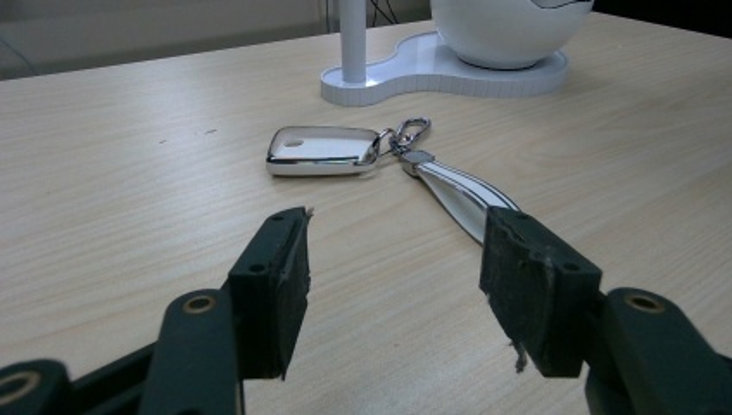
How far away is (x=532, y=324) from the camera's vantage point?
0.075 metres

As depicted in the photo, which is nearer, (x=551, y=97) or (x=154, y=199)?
(x=154, y=199)

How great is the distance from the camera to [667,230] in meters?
0.188

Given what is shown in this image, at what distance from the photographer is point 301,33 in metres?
1.493

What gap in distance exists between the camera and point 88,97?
325mm

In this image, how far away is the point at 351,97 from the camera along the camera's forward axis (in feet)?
0.979

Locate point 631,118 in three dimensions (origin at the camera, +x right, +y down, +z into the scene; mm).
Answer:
(206, -68, 287)

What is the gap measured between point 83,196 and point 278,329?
0.204 m

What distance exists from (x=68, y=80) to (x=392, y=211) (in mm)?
361

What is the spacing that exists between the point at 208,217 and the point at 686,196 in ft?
0.873

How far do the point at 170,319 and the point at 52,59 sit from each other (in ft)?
5.307

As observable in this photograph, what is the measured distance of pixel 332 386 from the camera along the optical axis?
127 mm

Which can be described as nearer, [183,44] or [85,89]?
[85,89]

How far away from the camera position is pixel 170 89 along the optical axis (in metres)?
0.337

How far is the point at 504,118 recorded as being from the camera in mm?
285

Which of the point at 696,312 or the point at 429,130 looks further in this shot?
the point at 429,130

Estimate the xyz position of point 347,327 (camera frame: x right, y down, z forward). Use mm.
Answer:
(-6, 47, 145)

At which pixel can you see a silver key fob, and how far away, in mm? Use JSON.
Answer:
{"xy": [318, 147], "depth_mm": 226}
